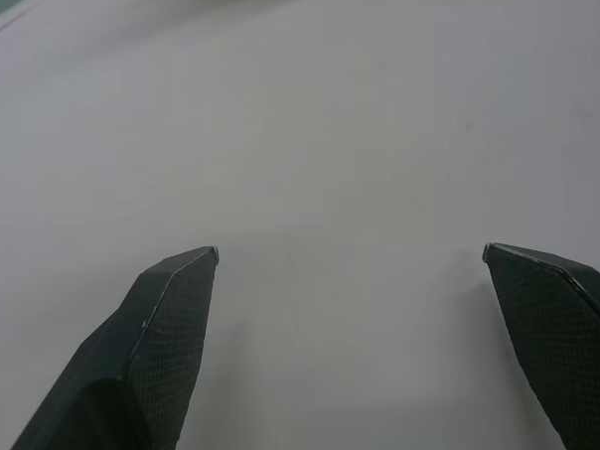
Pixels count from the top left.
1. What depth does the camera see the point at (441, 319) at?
10.1 cm.
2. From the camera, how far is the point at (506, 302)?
8.8 cm.
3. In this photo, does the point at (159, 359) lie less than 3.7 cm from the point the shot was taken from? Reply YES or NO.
NO.
